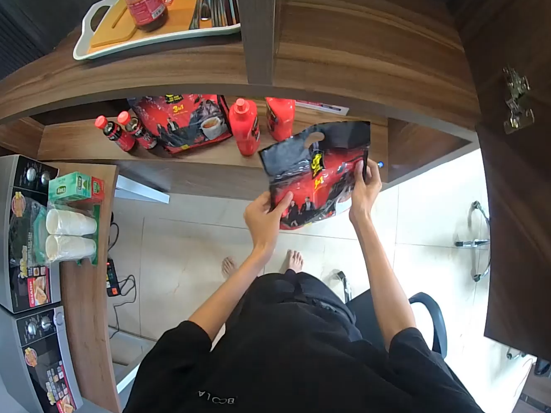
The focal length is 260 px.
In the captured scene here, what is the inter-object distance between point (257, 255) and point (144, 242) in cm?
130.1

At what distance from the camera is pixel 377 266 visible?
1.430 feet

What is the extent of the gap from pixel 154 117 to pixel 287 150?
39.9 centimetres

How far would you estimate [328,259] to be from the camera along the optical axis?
4.803ft

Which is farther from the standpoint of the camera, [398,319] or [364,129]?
[364,129]

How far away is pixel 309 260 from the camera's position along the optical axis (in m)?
1.480

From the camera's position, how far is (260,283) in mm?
669

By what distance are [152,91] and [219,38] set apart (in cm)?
12.9

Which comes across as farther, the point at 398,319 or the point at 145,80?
the point at 398,319

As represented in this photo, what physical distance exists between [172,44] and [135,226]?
1417 mm

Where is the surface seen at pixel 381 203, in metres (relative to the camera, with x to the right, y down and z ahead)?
(0.650, -0.024, 1.474)

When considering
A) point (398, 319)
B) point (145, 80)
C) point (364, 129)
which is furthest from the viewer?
point (364, 129)

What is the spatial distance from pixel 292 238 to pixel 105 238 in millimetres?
1080

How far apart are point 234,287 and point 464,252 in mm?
1777

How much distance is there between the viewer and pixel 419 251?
1498 mm

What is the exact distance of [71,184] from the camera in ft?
1.864

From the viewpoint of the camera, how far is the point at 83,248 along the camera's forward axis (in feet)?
1.994

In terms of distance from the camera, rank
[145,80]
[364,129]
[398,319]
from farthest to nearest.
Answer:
1. [364,129]
2. [398,319]
3. [145,80]

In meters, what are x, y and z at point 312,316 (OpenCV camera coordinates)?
(0.066, 0.201, 0.431)

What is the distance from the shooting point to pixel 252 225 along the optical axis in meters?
0.477

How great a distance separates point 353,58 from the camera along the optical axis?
31.8cm

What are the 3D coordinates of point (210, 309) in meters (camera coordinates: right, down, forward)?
(-0.115, 0.174, 0.402)
